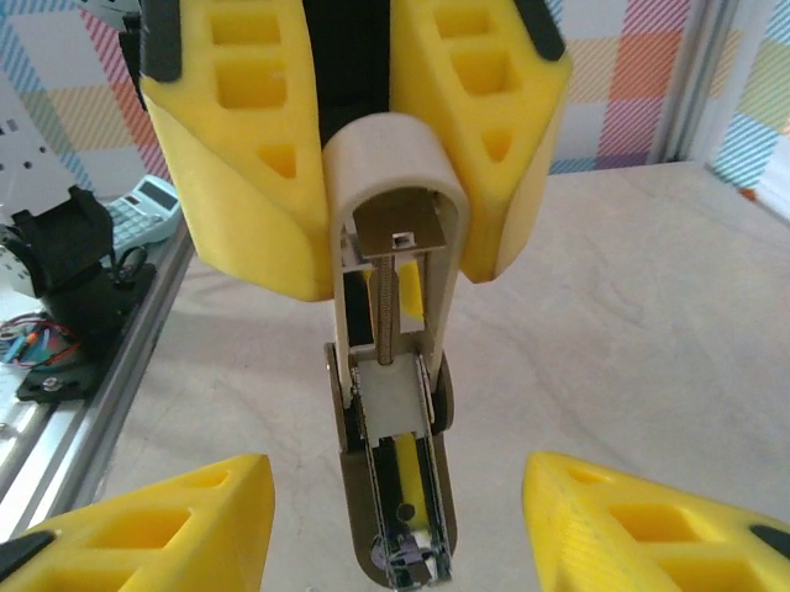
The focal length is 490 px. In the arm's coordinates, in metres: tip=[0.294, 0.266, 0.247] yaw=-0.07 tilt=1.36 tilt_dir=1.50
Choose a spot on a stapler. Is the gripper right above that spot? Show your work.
Stapler: pixel (393, 518)
Where the gripper would land: (398, 539)
Offset right in the image ~ -0.001 m
Offset up in the image ~ 0.004 m
Image right, in the arm's axes = (cos(yaw), sin(yaw)) = (cos(-0.07), sin(-0.07)) = (0.998, -0.070)
Image up, in the arm's axes = (-sin(yaw), cos(yaw)) = (0.070, 0.998)
Move = offset right * image right + offset up * image up = -0.001 * (0.998, -0.070) + 0.004 * (0.070, 0.998) = (-0.001, 0.004) m
Target = tip + move = (0.294, 0.266) + (-0.001, 0.004) = (0.293, 0.270) m
Length of the move = sqrt((-0.001)**2 + 0.004**2) = 0.004 m
Lined up (within 0.02 m)? 0.004 < 0.02, so yes
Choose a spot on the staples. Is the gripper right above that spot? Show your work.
Staples: pixel (393, 395)
Where the gripper would land: (398, 539)
Offset right in the image ~ 0.000 m
Offset up in the image ~ 0.018 m
Image right, in the arm's axes = (cos(yaw), sin(yaw)) = (cos(-0.07), sin(-0.07)) = (0.998, -0.070)
Image up, in the arm's axes = (-sin(yaw), cos(yaw)) = (0.070, 0.998)
Move = offset right * image right + offset up * image up = 0.000 * (0.998, -0.070) + 0.018 * (0.070, 0.998) = (0.001, 0.018) m
Target = tip + move = (0.294, 0.266) + (0.001, 0.018) = (0.295, 0.284) m
Length of the move = sqrt(0.001**2 + 0.018**2) = 0.018 m
Lined up (within 0.02 m)? 0.018 < 0.02, so yes
